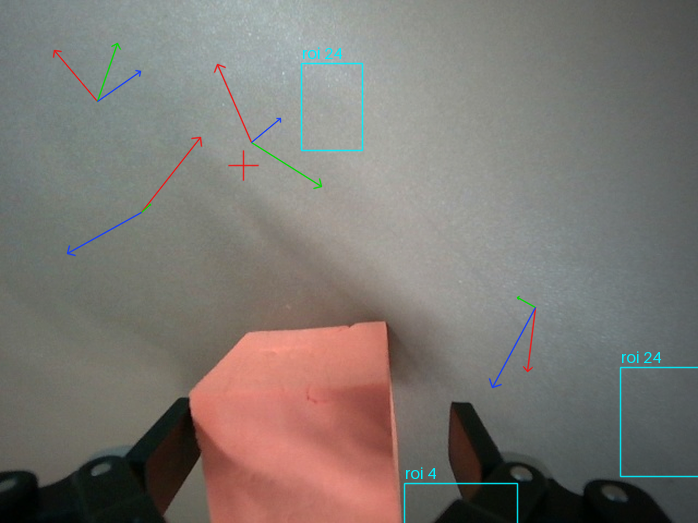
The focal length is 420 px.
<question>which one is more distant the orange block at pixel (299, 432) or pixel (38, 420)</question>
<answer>pixel (38, 420)</answer>
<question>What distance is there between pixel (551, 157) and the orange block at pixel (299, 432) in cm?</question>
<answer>13.8 cm</answer>
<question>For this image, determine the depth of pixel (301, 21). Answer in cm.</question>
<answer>16.5 cm</answer>
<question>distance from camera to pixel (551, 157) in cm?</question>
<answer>16.5 cm</answer>
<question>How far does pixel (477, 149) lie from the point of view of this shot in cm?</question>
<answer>16.7 cm</answer>
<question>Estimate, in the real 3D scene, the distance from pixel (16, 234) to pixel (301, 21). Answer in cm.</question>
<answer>15.6 cm</answer>
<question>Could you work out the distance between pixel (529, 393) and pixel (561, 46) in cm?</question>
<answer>14.0 cm</answer>
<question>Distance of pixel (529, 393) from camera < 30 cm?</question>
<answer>yes</answer>
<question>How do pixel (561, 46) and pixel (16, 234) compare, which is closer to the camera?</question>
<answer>pixel (561, 46)</answer>
